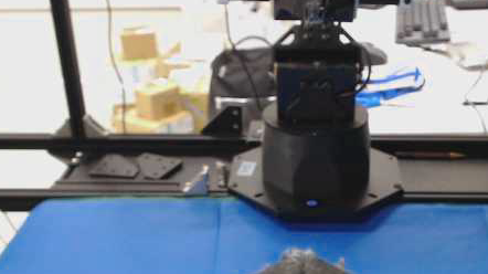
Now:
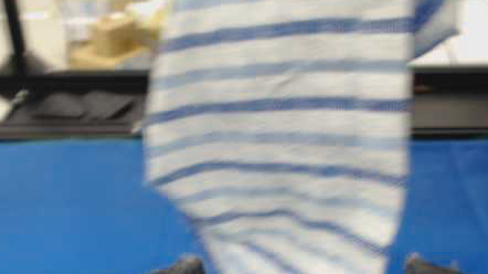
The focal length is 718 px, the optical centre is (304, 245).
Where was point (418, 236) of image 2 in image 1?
out of view
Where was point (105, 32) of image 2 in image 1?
[150, 97]
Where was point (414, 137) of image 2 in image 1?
[449, 201]
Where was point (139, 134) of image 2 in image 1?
[190, 193]
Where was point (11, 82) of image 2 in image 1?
[67, 144]
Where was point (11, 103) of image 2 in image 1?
[68, 164]
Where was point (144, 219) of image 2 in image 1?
[193, 273]
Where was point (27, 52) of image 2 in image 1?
[86, 116]
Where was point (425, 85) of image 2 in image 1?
[459, 152]
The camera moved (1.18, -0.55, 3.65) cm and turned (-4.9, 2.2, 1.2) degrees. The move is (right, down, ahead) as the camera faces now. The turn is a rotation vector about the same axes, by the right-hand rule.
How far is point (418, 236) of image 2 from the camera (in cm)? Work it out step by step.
In image 1: out of view, so can't triangulate
Depth ≈ 63.2 cm
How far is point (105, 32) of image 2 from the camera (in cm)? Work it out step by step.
In image 1: (150, 97)
Lens distortion: small
With the camera's turn undone = (150, 97) rotated by (4.9, -2.2, -1.2) degrees = (113, 34)
Parallax in x = 113 - 105 = 8 px, too small to triangulate
Depth ≈ 267.1 cm
